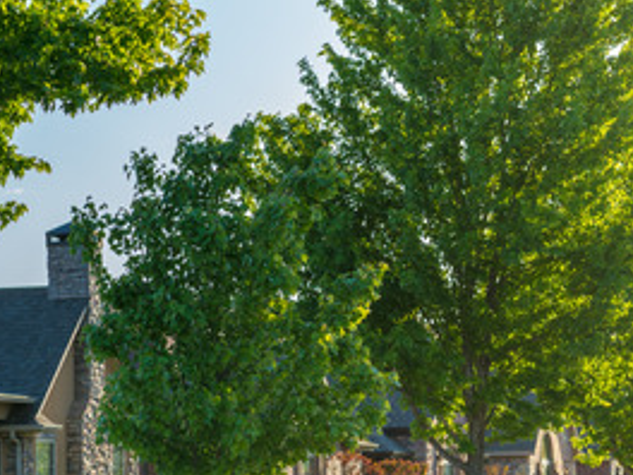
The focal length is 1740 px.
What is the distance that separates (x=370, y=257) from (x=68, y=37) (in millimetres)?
15872

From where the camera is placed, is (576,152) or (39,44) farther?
(576,152)

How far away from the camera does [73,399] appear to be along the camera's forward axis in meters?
45.1

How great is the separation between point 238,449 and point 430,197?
8576 mm

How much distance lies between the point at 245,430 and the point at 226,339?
1.44m

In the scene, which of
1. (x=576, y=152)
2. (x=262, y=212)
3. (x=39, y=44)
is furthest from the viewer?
(x=576, y=152)

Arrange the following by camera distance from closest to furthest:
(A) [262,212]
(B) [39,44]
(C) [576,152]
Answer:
(B) [39,44]
(A) [262,212]
(C) [576,152]

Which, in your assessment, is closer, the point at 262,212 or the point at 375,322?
the point at 262,212

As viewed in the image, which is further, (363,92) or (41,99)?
(363,92)

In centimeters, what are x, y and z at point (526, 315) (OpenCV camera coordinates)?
(370, 138, 3055)

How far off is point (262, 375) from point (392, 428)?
38658 mm

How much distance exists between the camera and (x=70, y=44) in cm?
1557

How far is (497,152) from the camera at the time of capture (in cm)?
2948

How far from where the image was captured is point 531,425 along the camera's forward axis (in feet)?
102

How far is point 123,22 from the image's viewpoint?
1609cm

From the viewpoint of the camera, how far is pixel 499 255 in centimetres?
2986

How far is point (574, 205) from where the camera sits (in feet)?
95.6

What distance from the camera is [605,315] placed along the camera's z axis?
30.0 metres

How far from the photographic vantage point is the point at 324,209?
3044cm

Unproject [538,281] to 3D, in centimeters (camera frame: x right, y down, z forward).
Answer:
(394, 79, 3073)

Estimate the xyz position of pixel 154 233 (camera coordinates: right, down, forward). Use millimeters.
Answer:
(-2106, -46, 23229)

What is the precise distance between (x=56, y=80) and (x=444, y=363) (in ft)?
52.0

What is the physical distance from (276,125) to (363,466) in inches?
1037
